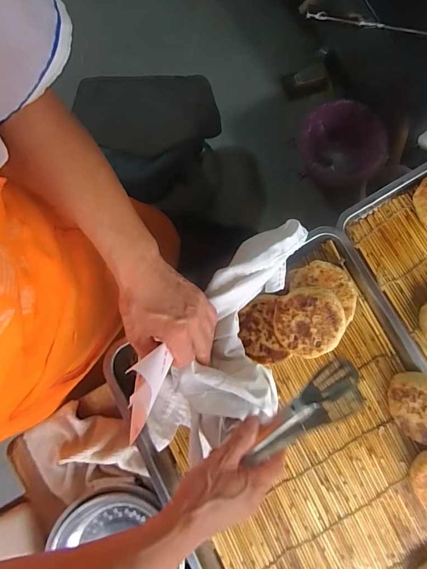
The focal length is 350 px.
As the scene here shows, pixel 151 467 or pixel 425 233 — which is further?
pixel 151 467

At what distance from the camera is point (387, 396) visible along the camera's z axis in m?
0.521

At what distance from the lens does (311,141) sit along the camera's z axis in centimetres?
107.2

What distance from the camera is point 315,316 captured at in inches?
18.64

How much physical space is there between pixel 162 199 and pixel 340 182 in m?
0.582

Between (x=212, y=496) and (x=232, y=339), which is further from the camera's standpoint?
(x=232, y=339)

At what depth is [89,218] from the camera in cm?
37.6

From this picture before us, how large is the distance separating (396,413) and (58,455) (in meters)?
0.465

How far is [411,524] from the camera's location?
1.714 feet

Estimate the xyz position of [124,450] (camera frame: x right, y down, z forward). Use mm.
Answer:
(-111, 206, 549)

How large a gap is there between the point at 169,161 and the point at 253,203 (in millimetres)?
443

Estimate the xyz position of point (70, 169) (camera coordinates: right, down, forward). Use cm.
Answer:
(-14.0, -11.9, 35.6)

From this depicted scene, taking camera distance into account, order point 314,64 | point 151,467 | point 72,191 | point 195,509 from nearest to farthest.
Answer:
point 72,191, point 195,509, point 151,467, point 314,64

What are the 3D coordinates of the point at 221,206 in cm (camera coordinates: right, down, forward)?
(3.1, -29.7, 125.1)

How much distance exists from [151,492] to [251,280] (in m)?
0.311

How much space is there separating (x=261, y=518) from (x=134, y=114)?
85.0cm

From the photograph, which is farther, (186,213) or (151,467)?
(186,213)

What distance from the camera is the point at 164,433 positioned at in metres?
0.548

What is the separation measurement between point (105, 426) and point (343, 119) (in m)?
0.975

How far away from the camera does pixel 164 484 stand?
0.555 m

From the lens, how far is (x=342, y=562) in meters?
0.541

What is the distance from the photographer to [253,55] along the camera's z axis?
117.5 cm

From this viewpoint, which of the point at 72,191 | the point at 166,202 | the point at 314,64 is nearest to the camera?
the point at 72,191
